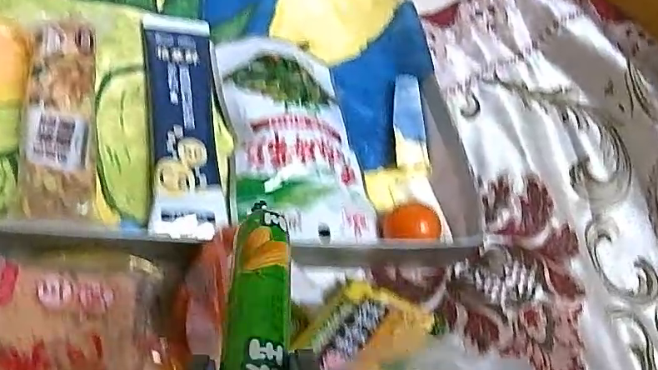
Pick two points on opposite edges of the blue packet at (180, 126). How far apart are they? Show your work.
True size: about 3.8 cm
Edges: (151, 127), (215, 125)
Size in the image = sqrt((215 - 151)^2 + (127 - 125)^2) = 64 px
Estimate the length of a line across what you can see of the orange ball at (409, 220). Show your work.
True size: about 3.4 cm
Edges: (382, 220), (440, 220)
Size in the image = 440 - 382 = 58 px
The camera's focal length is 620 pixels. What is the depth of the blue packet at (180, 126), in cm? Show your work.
Depth = focal length * true size / size in the image = 620 * 3.8 / 64 = 36.8 cm
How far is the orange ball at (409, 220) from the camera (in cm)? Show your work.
Depth = focal length * true size / size in the image = 620 * 3.4 / 58 = 36.3 cm
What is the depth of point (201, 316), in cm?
26.3
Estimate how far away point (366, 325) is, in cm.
29.8
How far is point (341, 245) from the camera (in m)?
0.31
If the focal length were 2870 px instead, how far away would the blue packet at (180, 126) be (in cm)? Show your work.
Depth = focal length * true size / size in the image = 2870 * 3.8 / 64 = 170.4 cm
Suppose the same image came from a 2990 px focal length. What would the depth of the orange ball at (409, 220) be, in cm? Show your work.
Depth = focal length * true size / size in the image = 2990 * 3.4 / 58 = 175.3 cm
